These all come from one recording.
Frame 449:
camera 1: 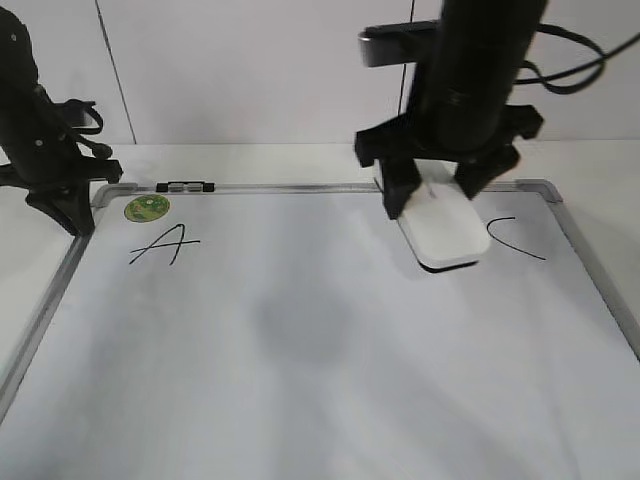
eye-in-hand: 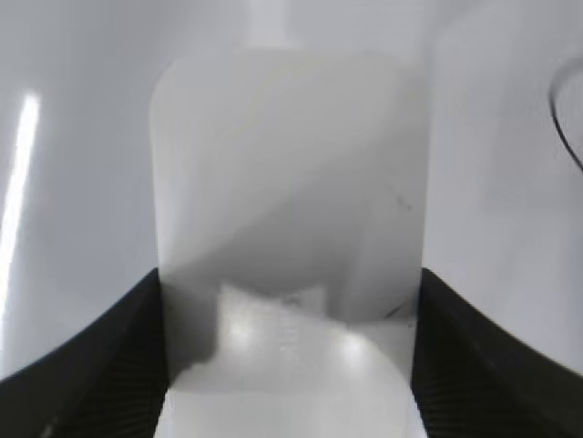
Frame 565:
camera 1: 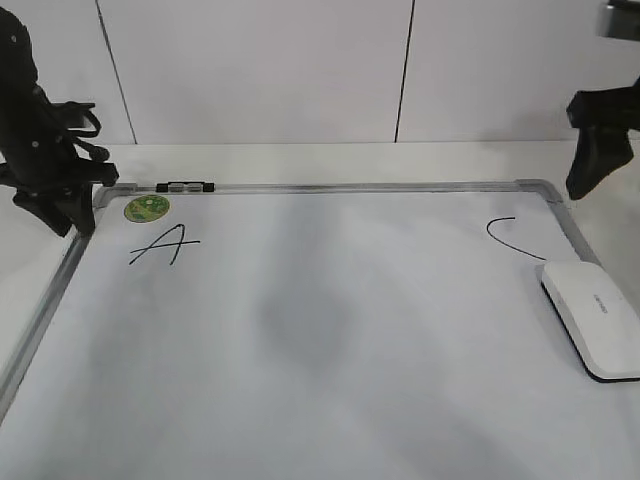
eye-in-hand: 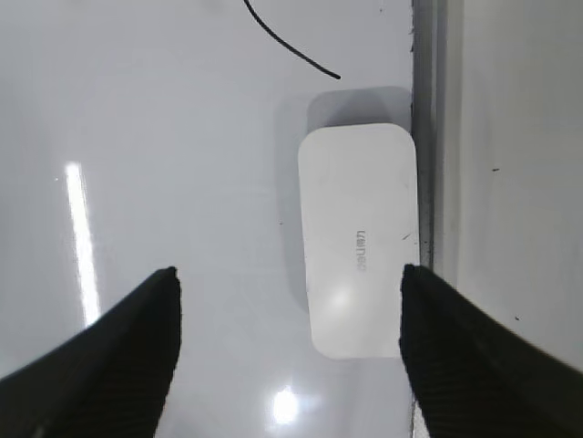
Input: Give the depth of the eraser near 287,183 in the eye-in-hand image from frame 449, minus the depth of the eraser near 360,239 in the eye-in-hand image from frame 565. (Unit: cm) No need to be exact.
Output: -14 centimeters
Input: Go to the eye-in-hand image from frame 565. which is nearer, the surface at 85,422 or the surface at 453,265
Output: the surface at 85,422
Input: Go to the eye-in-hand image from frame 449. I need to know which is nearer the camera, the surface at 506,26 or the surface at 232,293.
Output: the surface at 232,293
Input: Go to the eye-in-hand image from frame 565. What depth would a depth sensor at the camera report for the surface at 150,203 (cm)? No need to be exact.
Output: 28 centimeters
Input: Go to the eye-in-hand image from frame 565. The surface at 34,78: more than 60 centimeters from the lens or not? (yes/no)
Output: no
